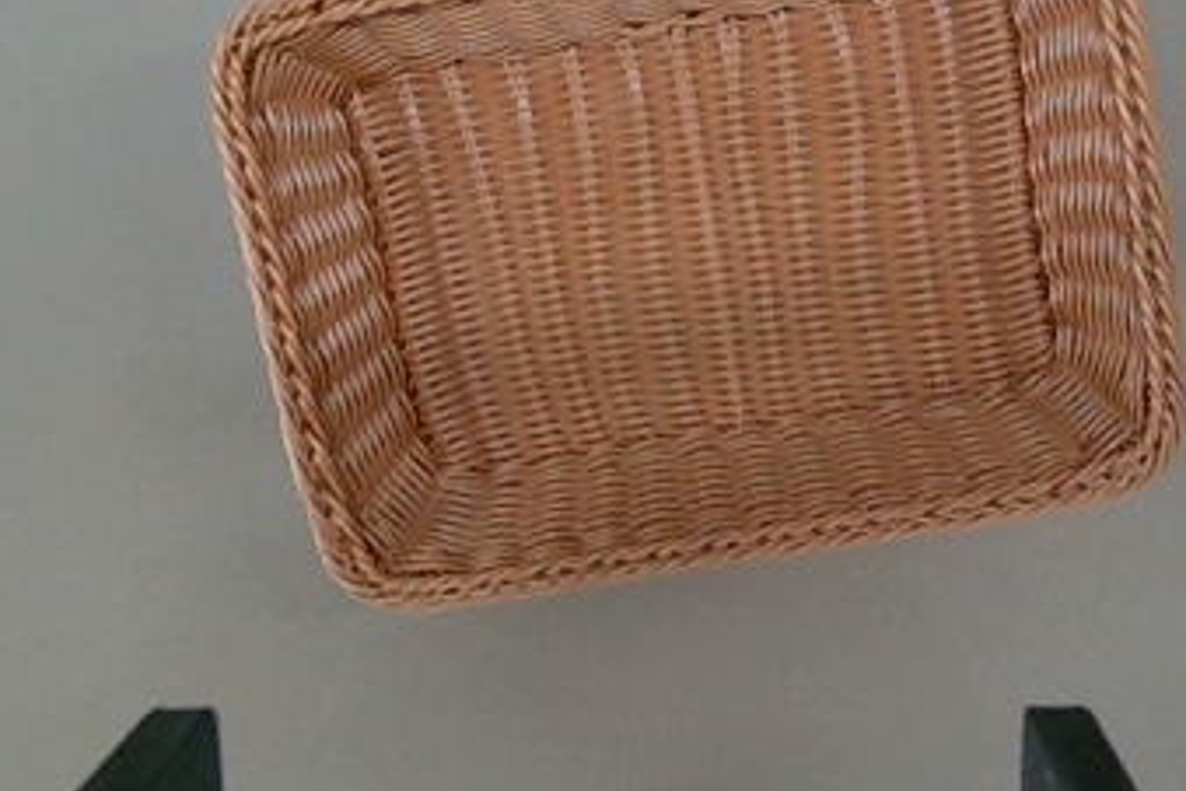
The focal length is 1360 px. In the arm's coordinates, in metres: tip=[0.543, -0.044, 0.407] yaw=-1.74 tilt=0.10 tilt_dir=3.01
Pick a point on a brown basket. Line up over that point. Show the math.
Brown basket: at (725, 236)
Where the gripper would land: (682, 193)
Gap right in the picture ≈ 0.017 m
Gap up in the picture ≈ -0.018 m
Picture right, in the arm's axes = (cos(yaw), sin(yaw)) = (cos(-1.74), sin(-1.74)) = (-0.168, -0.986)
Picture up, in the arm's axes = (-sin(yaw), cos(yaw)) = (0.986, -0.168)
Move = gap right × picture right + gap up × picture up = 0.017 × (-0.168, -0.986) + (-0.018) × (0.986, -0.168) = (-0.021, -0.014) m
Target = tip + move = (0.543, -0.044) + (-0.021, -0.014) = (0.522, -0.058) m
Distance to move = √((-0.021)² + (-0.014)²) = 0.025 m
Already lined up (within 0.02 m)? 0.025 ≥ 0.02, so no
